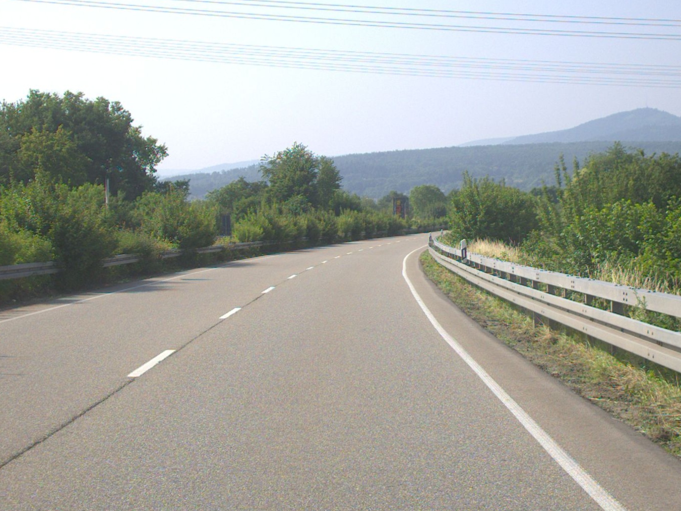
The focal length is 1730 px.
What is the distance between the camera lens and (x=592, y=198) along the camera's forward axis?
52265 mm

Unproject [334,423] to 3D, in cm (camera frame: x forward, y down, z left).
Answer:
(1392, 135, 5)

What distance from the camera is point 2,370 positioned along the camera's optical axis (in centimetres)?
1938

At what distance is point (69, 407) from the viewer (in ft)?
49.8

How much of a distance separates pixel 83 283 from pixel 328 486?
113 feet

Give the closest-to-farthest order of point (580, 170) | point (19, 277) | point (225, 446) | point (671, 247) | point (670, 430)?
point (225, 446) < point (670, 430) < point (19, 277) < point (671, 247) < point (580, 170)

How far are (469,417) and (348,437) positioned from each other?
5.86ft

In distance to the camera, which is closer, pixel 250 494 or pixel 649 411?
pixel 250 494

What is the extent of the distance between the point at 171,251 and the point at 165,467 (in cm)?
5031

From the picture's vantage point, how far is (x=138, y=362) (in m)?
20.4

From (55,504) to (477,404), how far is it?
6.48 meters

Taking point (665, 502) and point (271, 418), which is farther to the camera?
point (271, 418)

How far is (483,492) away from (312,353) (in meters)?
11.4

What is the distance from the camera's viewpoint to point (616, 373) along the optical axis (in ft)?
60.5

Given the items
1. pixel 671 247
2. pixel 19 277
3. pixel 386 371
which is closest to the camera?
pixel 386 371

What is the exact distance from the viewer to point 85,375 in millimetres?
18480

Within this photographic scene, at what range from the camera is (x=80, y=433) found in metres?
13.3

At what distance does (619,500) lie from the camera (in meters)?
9.95

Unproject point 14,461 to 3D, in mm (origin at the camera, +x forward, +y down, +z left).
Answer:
(11629, 1376, 2192)

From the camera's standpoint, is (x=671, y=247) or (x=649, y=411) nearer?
(x=649, y=411)

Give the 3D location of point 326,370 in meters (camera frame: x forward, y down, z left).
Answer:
(19.43, 1.28, 0.15)

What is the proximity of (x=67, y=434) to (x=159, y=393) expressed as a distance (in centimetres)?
328

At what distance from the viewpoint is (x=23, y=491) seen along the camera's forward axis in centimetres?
1025
